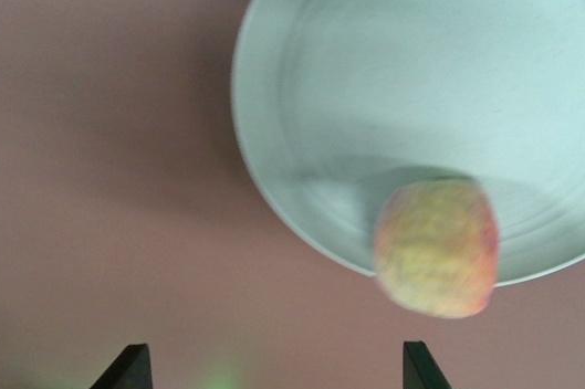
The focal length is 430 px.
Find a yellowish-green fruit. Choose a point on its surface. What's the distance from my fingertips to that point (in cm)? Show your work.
Where the fingertips would meet: at (277, 350), depth: about 16.4 cm
Yellowish-green fruit: at (437, 248), depth: about 21.9 cm
Ahead = object depth - fingertip depth = 21.9 - 16.4 = 5.5 cm
Right of the fingertips: about 7.8 cm
Down from the fingertips: about -3.3 cm
Distance = sqrt(ahead^2 + right^2 + down^2) = sqrt(5.5^2 + 7.8^2 + (-3.3)^2) = 10.1 cm
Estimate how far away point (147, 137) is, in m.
0.295
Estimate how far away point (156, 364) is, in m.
0.465
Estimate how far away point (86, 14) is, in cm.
25.5
